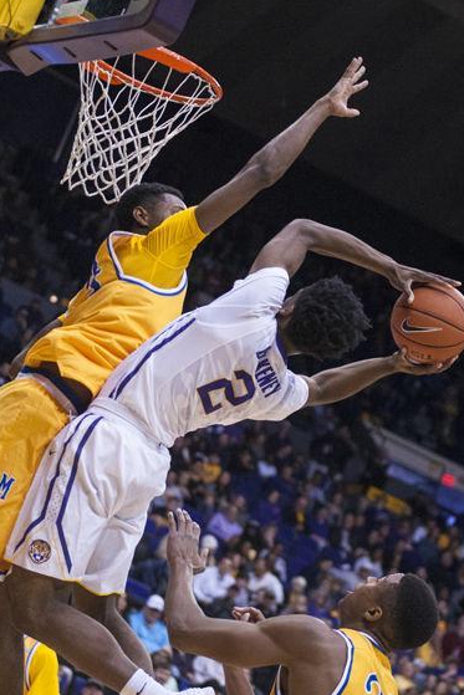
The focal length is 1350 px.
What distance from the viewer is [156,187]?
5.32 meters

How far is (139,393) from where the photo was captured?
14.7 ft

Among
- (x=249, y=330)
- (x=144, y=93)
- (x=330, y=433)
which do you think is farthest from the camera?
(x=330, y=433)

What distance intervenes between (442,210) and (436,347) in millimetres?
15113

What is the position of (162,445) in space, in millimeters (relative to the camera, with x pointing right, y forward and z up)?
(-237, 4588, -335)

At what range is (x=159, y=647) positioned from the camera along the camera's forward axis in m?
11.7

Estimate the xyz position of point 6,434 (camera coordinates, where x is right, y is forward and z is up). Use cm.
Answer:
(-77, 457, -30)

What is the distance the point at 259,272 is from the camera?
457 centimetres

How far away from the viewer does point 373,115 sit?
18.2m

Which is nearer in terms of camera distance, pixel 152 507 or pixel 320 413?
pixel 152 507

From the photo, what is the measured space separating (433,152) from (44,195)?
5328mm

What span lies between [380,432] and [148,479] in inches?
606

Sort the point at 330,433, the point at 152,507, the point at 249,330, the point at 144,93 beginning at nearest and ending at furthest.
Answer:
the point at 249,330
the point at 144,93
the point at 152,507
the point at 330,433

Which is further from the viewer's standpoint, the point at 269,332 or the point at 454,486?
the point at 454,486

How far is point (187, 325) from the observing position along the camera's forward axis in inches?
178

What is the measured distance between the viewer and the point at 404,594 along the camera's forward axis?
4.39 metres

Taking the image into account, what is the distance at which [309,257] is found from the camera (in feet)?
67.3

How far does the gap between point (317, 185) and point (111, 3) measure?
1448 cm

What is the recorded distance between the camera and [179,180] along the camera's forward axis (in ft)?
61.9

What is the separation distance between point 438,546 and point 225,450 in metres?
3.56

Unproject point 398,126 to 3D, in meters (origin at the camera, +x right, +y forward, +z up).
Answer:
(2.24, 18.31, 2.97)

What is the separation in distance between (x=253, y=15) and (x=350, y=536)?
21.8ft
